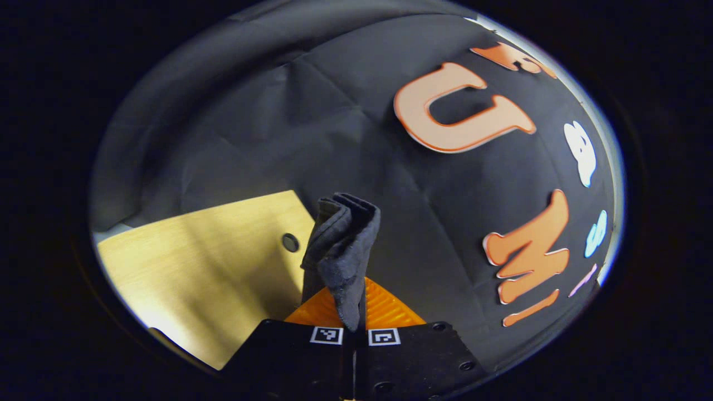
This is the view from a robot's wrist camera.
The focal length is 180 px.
- Let me check the distance from the surface at x=217, y=201 to the surface at x=445, y=287.
- Around 88.5 cm.
- Taking depth into account, what's the distance between the surface at x=473, y=218 and the surface at x=245, y=121?
- Around 75.2 cm.
- Looking at this photo, what's the depth of the surface at x=236, y=192?
- Around 56.8 cm.
- What's the distance to the surface at x=217, y=201 from the camera position?
- Around 54.8 cm.
- How far is the surface at x=448, y=252 to the surface at x=273, y=98?
- Around 73.7 cm.
- What is the distance between the camera and the surface at x=245, y=121?
- Around 44.7 cm.
- What's the depth of the surface at x=273, y=98 in this frame?
- Around 42.4 cm.
